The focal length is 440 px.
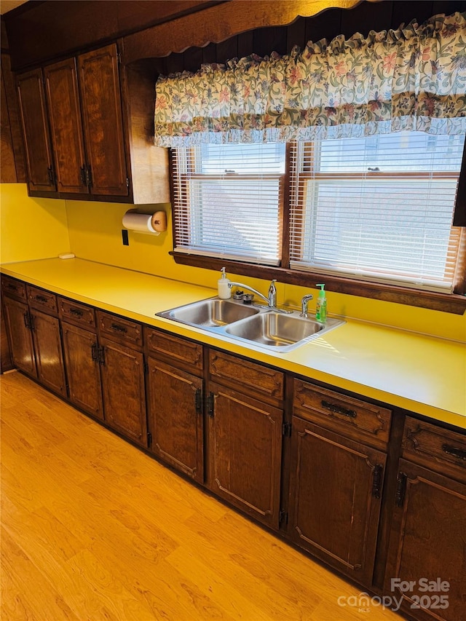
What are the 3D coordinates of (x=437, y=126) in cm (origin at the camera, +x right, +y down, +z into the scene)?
(80, -72, 171)

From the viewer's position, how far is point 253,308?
7.89ft

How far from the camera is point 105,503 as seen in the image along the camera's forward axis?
2289 mm

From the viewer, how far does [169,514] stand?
221 cm

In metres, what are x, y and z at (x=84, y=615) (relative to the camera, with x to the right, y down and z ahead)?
(-0.58, 1.18, 1.70)

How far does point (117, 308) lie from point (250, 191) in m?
1.00

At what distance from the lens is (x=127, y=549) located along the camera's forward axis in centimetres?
201

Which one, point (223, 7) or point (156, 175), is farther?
point (156, 175)

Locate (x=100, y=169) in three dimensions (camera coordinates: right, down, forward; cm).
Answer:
(-85, -90, 281)

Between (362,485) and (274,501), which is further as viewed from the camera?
(274,501)

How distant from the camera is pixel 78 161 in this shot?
2.97 metres

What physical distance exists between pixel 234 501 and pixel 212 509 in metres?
0.15

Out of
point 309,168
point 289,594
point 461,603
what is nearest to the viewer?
point 461,603

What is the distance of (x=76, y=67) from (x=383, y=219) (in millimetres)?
2122

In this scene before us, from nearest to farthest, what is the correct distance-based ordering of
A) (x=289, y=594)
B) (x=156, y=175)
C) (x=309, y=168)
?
1. (x=289, y=594)
2. (x=309, y=168)
3. (x=156, y=175)

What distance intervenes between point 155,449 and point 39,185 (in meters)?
2.25

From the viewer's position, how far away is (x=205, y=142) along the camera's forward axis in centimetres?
248

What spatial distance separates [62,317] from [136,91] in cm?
149

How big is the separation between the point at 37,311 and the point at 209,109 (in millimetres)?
1870

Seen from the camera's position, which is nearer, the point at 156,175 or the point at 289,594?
the point at 289,594

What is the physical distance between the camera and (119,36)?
2.42 metres

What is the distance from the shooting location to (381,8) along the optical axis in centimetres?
177

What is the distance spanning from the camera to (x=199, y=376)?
212 cm
